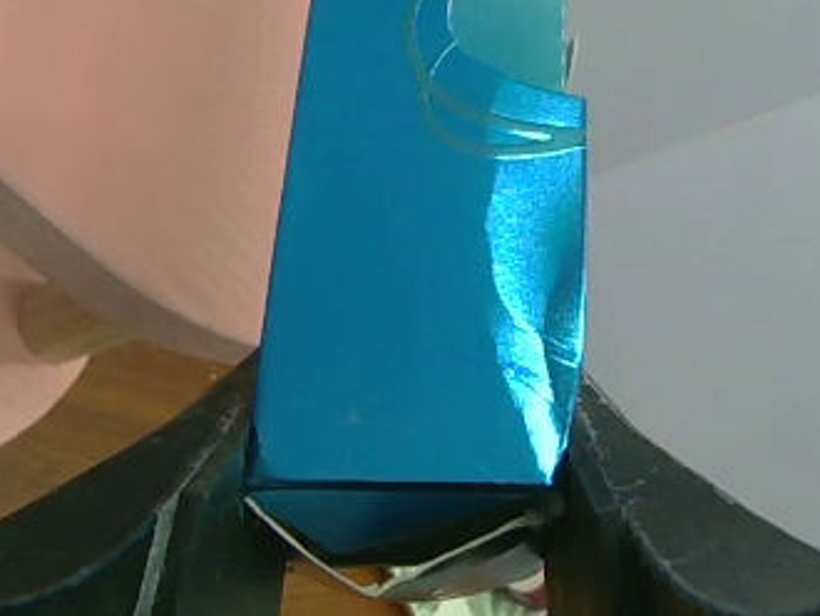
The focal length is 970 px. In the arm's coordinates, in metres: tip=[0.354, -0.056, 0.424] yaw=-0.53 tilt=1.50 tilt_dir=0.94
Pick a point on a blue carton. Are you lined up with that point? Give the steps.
Blue carton: at (418, 381)
Going straight down, the gripper lands at: (181, 431)
Gap right in the picture: about -0.025 m (as if seen from straight overhead; perspective puts the point's pixel right of the landing spot)
Gap up in the picture: about -0.019 m (as if seen from straight overhead; perspective puts the point's pixel above the landing spot)
Picture right, in the arm's axes = (cos(yaw), sin(yaw)) = (cos(-0.53), sin(-0.53)) = (0.863, -0.506)
Picture up, in the arm's axes = (-sin(yaw), cos(yaw)) = (0.506, 0.863)
Move = gap right * picture right + gap up * picture up = -0.025 * (0.863, -0.506) + (-0.019) * (0.506, 0.863) = (-0.031, -0.004) m
Target = tip + move = (0.354, -0.056) + (-0.031, -0.004) = (0.323, -0.060) m
Length of the move = sqrt((-0.031)^2 + (-0.004)^2) = 0.031 m
Lined up (within 0.02 m)? 0.031 >= 0.02, so no
